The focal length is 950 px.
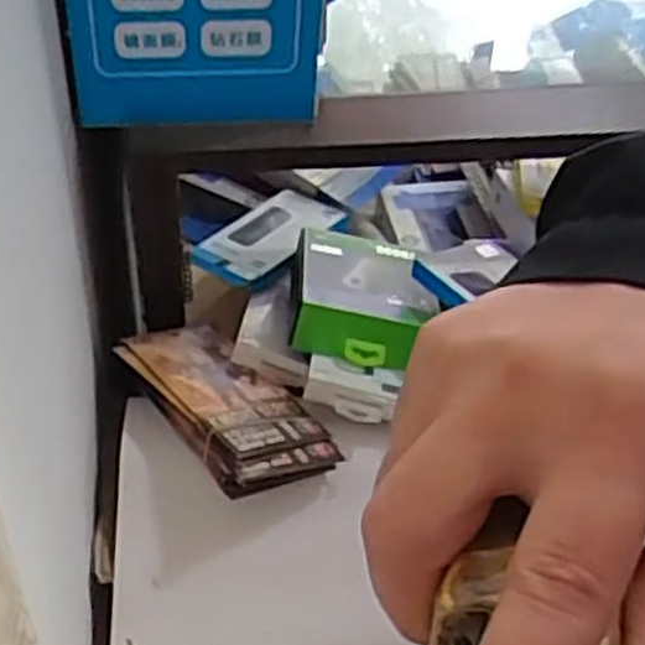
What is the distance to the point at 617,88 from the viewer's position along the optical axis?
1009mm

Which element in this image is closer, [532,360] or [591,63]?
[532,360]

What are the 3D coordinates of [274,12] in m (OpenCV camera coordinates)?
(-0.044, -0.267, 0.849)

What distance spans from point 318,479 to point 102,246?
12.12 inches

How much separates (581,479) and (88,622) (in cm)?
68.6

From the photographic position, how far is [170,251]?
97.0cm

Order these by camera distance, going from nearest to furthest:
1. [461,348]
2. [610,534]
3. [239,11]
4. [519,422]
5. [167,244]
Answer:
[610,534] < [519,422] < [461,348] < [239,11] < [167,244]

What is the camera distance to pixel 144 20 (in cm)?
82.6

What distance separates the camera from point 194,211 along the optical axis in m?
1.223

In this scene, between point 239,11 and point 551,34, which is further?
point 551,34

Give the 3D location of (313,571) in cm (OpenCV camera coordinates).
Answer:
(-0.8, 23.4, 88.0)

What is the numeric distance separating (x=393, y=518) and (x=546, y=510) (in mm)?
37

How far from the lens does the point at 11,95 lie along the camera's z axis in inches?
30.62

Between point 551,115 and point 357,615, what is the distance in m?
0.513

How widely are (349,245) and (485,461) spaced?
2.795 ft

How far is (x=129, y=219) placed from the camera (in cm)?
93.9

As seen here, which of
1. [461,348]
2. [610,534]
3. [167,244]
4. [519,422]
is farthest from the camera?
[167,244]

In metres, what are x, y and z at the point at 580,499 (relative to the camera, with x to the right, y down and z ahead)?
(0.052, 0.037, 0.198)

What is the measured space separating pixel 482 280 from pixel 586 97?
211mm

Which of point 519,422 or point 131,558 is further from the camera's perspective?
point 131,558

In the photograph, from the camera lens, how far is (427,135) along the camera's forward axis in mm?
922

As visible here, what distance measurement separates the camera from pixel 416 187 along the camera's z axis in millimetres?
1260

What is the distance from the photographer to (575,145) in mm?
938
